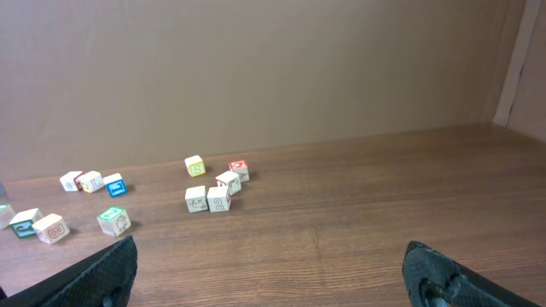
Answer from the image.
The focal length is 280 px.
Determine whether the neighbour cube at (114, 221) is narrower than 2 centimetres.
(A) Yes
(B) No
B
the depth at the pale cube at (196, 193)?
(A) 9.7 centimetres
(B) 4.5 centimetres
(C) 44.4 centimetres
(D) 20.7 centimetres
C
